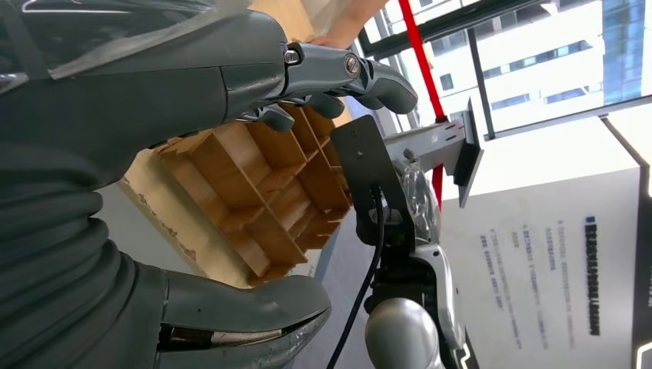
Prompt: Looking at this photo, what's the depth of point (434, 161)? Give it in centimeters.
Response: approximately 141.8 centimeters

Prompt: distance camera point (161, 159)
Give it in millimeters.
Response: approximately 333 millimeters

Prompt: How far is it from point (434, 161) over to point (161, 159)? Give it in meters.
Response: approximately 1.251 meters

